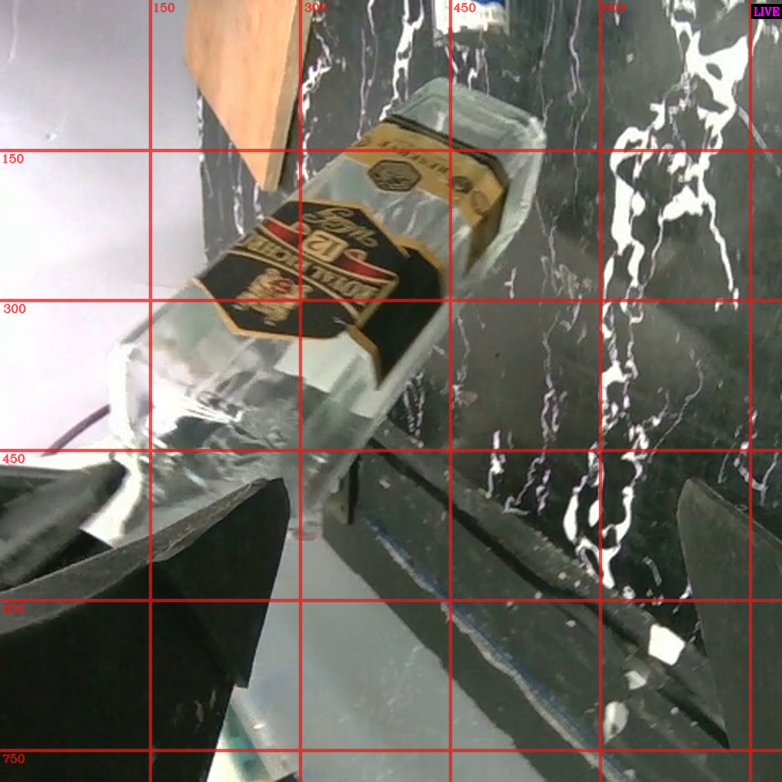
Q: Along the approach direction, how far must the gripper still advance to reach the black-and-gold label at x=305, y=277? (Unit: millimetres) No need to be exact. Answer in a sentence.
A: Measured along the approach axis, the fingertips are short of the black-and-gold label at x=305, y=277 by 98 millimeters.
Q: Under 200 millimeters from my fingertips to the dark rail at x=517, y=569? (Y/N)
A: N
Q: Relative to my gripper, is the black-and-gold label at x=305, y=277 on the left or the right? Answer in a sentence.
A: Compared with the jaws, the black-and-gold label at x=305, y=277 is off to the left.
